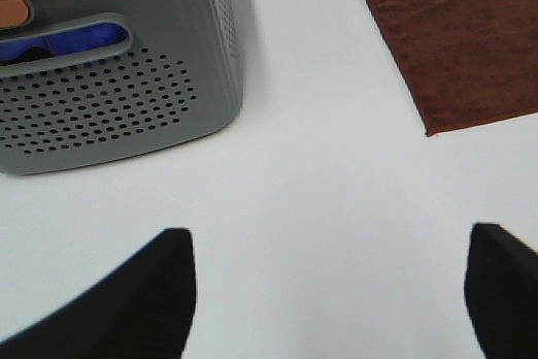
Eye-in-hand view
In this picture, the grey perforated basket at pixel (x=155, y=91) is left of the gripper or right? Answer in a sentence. In the photo, the grey perforated basket is found to the left of the gripper.
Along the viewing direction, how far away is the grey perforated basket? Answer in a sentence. The camera sees the grey perforated basket at a depth of 0.410 metres.
